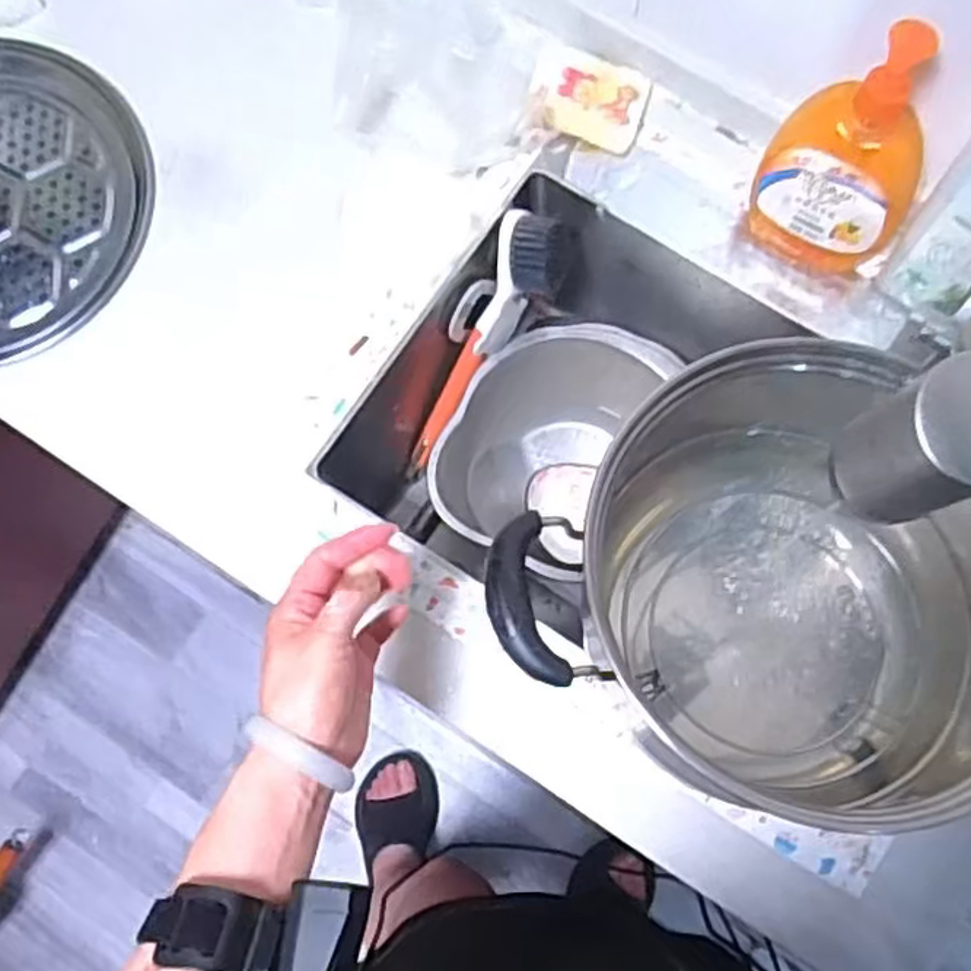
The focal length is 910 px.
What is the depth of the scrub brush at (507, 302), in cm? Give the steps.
Opposite edges: (552, 217), (413, 474)
Actual size across the view ≈ 24.9 cm
Size in pixels = √((552 − 413)² + (474 − 217)²) = 292 px
Distance from the camera = focal length × actual size / size in pixels = 910 × 24.9 / 292 = 77.6 cm
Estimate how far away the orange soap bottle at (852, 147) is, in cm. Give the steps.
Opposite edges: (920, 20), (806, 270)
Actual size across the view ≈ 19.2 cm
Size in pixels = √((920 − 806)² + (270 − 20)²) = 275 px
Distance from the camera = focal length × actual size / size in pixels = 910 × 19.2 / 275 = 63.5 cm
